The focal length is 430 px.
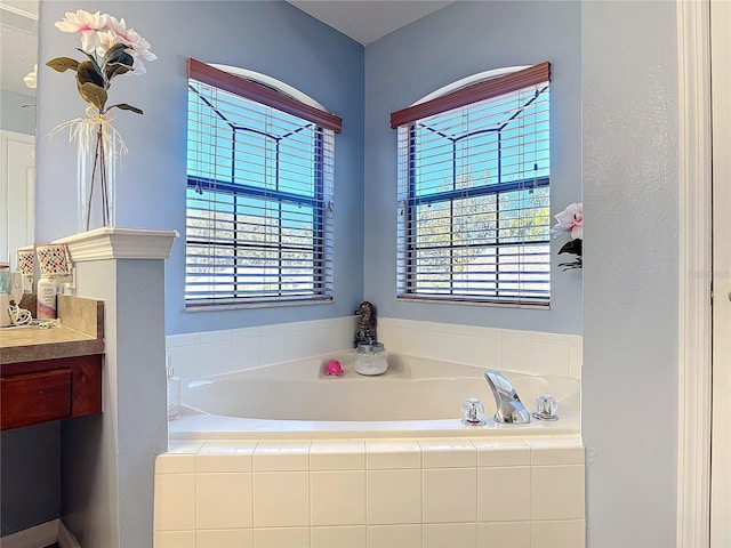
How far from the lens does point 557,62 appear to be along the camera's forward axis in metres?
2.12

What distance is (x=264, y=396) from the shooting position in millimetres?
2217

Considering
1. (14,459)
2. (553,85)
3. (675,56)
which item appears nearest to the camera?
(675,56)

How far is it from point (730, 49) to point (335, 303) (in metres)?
2.13

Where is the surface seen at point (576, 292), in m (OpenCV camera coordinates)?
(1.00, 0.09, 2.06)

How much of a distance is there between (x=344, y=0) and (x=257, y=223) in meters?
1.36

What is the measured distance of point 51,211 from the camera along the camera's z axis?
172 cm

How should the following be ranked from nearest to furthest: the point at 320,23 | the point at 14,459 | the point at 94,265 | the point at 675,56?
the point at 675,56 → the point at 94,265 → the point at 14,459 → the point at 320,23

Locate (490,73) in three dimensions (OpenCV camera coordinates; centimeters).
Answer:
(69, -110, 237)

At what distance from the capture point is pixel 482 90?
2.35 meters

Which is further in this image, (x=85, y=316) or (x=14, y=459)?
(x=14, y=459)

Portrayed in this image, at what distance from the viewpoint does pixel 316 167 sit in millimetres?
2701

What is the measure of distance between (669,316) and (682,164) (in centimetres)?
39

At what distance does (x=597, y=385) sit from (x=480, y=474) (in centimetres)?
42

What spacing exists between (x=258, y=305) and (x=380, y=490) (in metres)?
1.34

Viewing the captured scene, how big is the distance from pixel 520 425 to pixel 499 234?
3.95 ft

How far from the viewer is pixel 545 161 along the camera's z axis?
218 centimetres

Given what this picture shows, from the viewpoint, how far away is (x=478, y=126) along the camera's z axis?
8.00 ft

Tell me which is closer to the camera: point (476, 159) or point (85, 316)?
point (85, 316)

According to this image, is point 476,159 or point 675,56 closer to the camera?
point 675,56

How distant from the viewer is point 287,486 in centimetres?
124

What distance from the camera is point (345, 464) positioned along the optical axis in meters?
1.25

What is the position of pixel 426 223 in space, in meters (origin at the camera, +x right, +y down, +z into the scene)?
(0.37, -0.31, 2.65)
